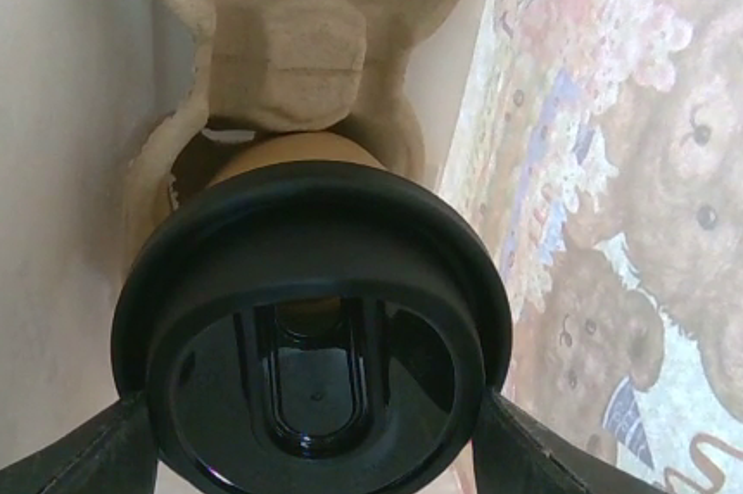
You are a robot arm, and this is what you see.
Query: how far is the hand from the round black disc @ (308,221) at the finger tips
Answer in inches.
Result: roughly 1.6 inches
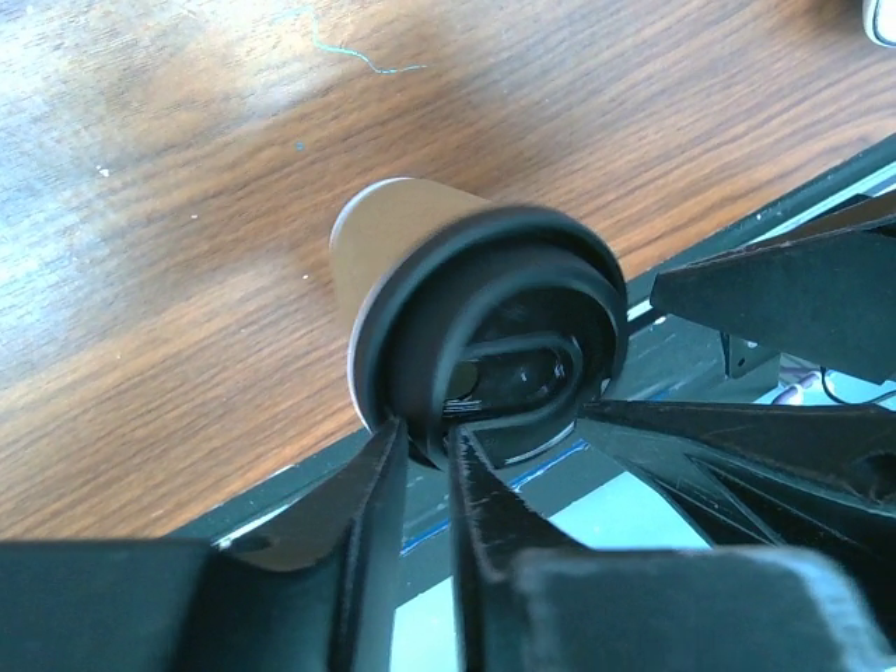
Query: how far is the hand from the cup @ (380,237) at the finger tips
Answer in inches.
Result: roughly 2.5 inches
